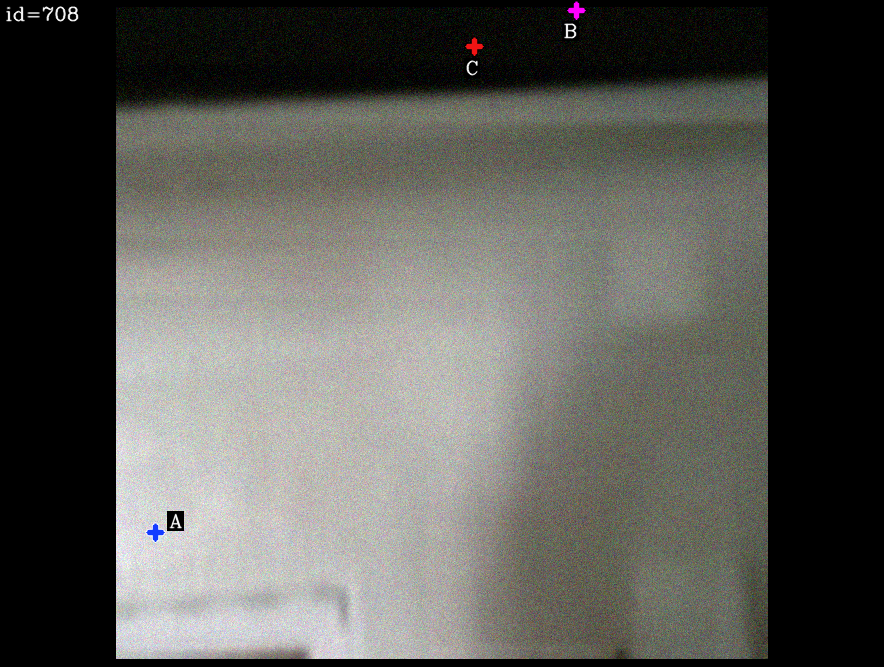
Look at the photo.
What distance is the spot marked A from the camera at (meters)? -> 0.081
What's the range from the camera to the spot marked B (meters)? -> 0.089
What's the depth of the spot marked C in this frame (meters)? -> 0.090
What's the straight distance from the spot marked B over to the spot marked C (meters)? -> 0.008
